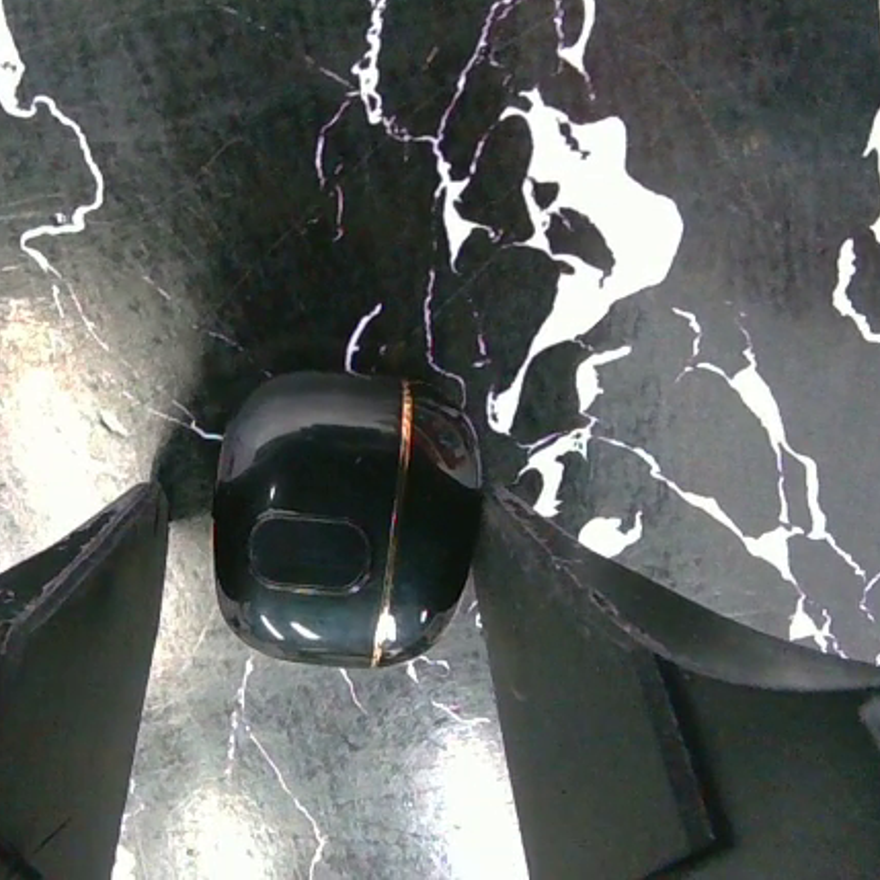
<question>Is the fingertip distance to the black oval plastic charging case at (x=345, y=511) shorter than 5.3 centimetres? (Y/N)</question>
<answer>Y</answer>
